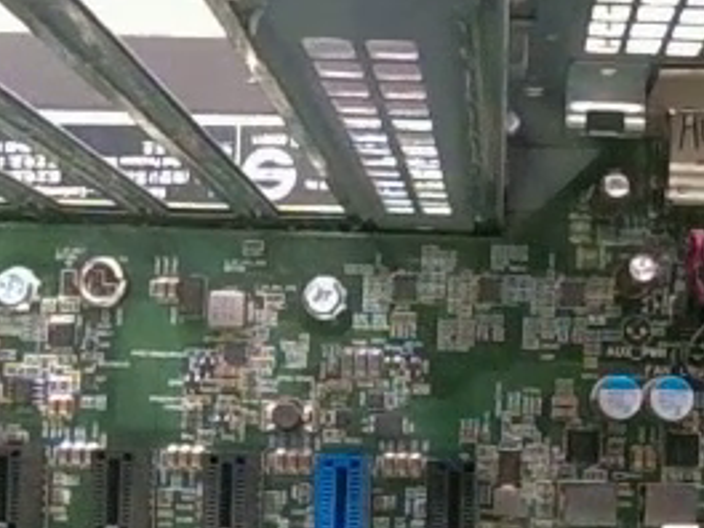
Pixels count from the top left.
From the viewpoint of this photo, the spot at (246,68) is 125mm away.
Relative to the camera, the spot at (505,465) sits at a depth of 193mm.
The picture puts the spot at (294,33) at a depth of 111mm.
